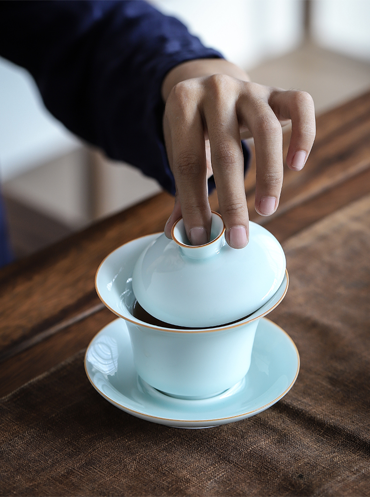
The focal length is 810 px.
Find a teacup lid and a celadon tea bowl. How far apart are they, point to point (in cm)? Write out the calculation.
Teacup lid: pixel (208, 277), depth: about 39.7 cm
Celadon tea bowl: pixel (185, 344), depth: about 40.3 cm
Offset across the image: about 3.6 cm
Depth offset = 40.3 - 39.7 = 0.6 cm
Straight-line distance = sqrt(offset across the image^2 + depth offset^2) = sqrt(3.6^2 + 0.6^2) = 3.6 cm
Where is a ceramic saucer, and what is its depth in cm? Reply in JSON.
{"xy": [183, 411], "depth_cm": 41.7}
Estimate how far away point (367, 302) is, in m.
0.505
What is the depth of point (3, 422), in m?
0.431
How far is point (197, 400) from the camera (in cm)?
42.6
